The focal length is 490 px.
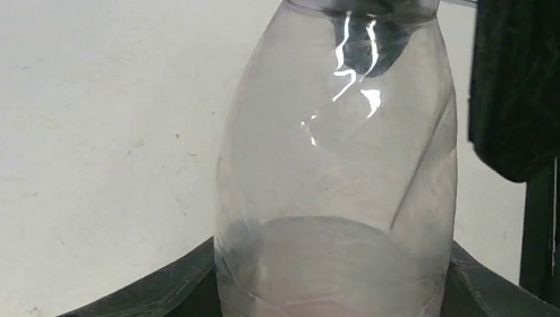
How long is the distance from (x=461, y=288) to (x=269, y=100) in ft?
0.17

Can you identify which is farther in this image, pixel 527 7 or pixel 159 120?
pixel 159 120

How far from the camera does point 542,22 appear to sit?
62 millimetres

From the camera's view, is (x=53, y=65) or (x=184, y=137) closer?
(x=184, y=137)

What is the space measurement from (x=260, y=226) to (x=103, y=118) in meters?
0.45

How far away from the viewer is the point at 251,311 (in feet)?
0.35

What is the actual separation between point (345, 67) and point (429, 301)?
56 millimetres

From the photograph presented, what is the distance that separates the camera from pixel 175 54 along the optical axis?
1.874 ft

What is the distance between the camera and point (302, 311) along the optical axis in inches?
4.03

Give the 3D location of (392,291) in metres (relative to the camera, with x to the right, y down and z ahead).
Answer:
(0.024, 0.028, 0.101)

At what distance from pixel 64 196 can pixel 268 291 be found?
0.40 meters

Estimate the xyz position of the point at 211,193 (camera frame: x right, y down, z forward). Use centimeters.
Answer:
(-6.0, 3.2, 45.6)

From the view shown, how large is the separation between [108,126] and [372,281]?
1.490ft

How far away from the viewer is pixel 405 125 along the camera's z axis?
0.09m

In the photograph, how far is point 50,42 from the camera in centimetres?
59.1

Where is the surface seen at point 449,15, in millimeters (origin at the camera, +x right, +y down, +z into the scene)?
(215, -182, 604)

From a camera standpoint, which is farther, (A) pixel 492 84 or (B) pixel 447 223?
(B) pixel 447 223

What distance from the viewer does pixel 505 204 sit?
1.412 ft

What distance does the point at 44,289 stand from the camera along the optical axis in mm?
409

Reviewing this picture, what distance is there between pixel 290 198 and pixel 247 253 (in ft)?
0.05

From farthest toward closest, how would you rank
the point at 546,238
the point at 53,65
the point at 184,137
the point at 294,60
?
the point at 53,65
the point at 184,137
the point at 546,238
the point at 294,60

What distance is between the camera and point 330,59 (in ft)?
0.30

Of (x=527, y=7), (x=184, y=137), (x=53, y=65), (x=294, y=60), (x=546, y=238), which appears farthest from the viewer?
(x=53, y=65)
